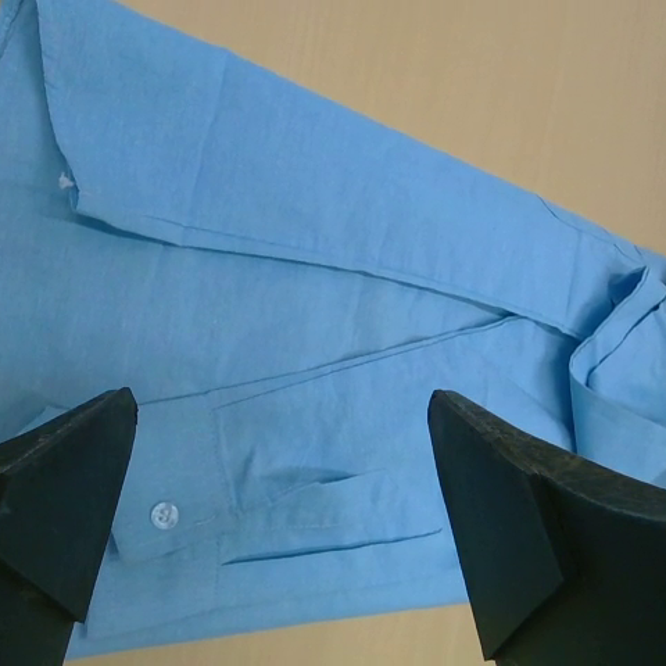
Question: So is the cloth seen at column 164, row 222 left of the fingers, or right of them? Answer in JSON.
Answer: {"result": "left"}

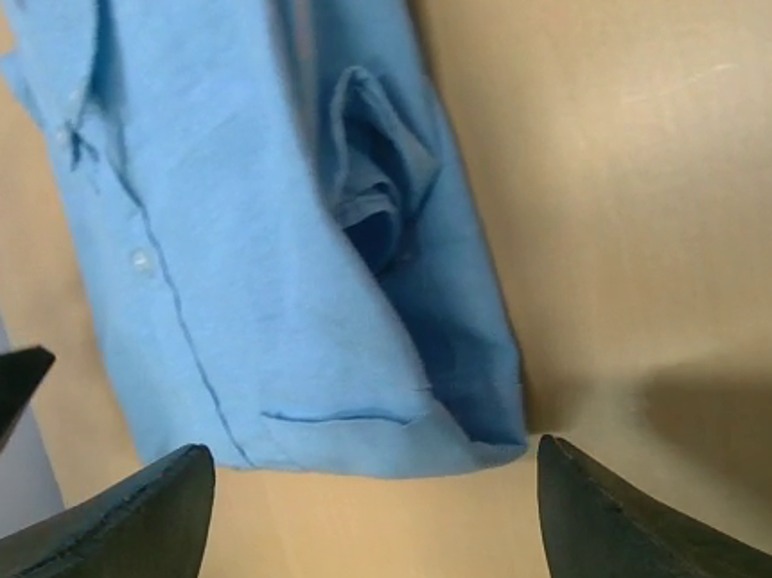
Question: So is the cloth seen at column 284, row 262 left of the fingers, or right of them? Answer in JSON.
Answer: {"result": "left"}

